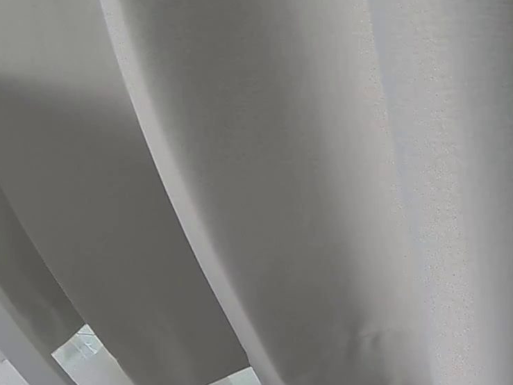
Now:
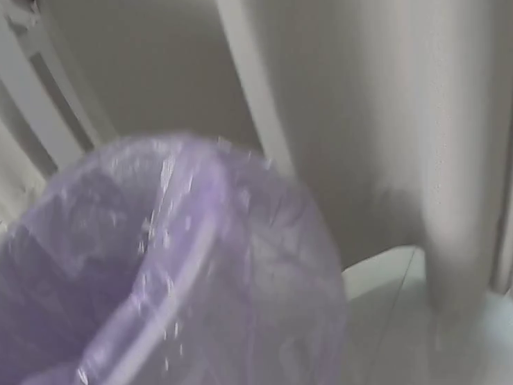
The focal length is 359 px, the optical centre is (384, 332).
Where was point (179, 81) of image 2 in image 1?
[119, 208]
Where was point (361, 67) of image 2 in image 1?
[326, 175]
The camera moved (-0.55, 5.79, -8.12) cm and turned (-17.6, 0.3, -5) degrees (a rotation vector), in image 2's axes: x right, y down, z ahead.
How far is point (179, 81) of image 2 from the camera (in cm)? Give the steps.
In image 1: (119, 208)
Lens distortion: too large to triangulate
Depth by eye ≈ 28.9 cm
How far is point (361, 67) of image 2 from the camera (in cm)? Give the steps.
In image 1: (326, 175)
Lens distortion: too large to triangulate
Depth by eye ≈ 23.7 cm
